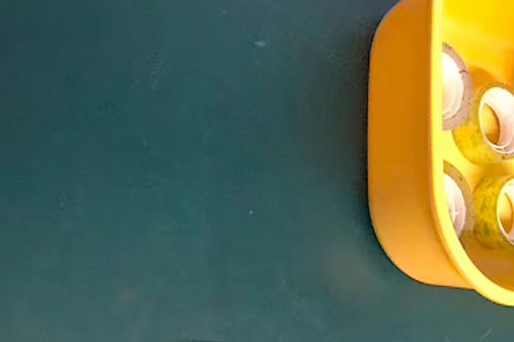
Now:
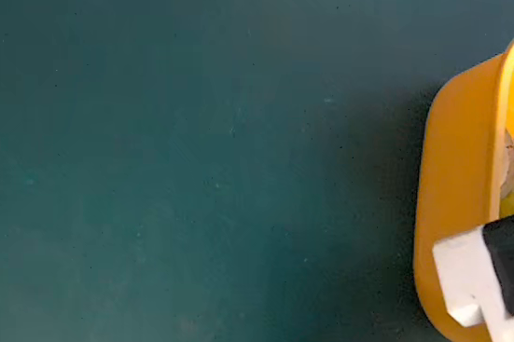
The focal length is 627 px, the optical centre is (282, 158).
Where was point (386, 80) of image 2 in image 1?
[324, 16]
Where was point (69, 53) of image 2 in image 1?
out of view
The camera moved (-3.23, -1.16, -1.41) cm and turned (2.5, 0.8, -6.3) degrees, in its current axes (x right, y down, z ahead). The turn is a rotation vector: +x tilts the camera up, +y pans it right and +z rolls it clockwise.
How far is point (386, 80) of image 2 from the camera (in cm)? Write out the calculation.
Match in image 1: (324, 16)
Lens distortion: small, but non-square pixels can throw off triangulation
Estimated depth ~ 33.2 cm
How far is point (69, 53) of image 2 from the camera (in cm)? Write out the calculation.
Match in image 1: out of view, so can't triangulate
Estimated depth ~ 24.9 cm
